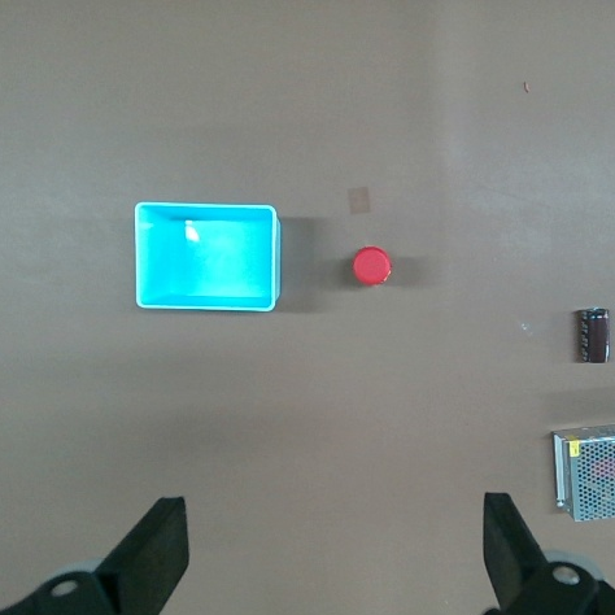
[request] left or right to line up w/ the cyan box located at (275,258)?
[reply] Left
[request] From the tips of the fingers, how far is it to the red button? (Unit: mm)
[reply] 367 mm
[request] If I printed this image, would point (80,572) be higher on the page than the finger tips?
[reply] No
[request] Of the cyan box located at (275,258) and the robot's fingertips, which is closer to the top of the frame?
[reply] The cyan box located at (275,258)
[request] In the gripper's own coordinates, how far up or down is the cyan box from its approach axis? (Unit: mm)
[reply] Up by 91 mm
